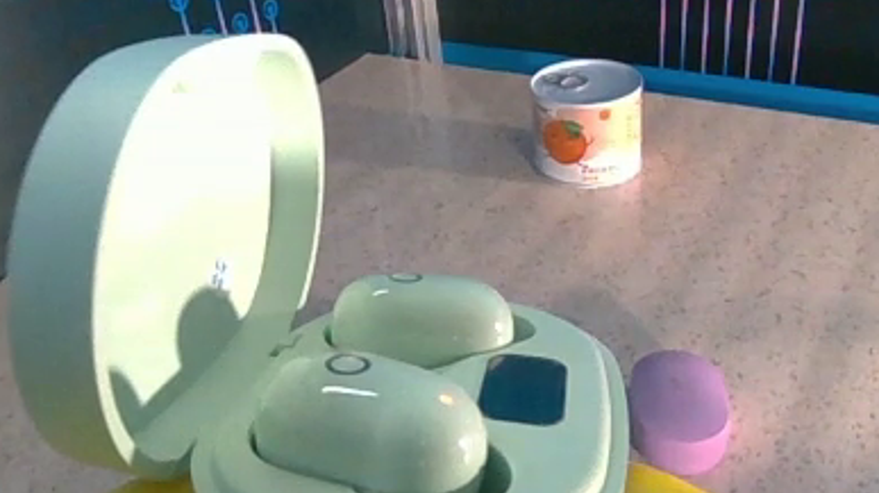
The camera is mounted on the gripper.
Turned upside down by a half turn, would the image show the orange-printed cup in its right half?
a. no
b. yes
a. no
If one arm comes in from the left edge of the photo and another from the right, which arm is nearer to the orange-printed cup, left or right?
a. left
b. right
b. right
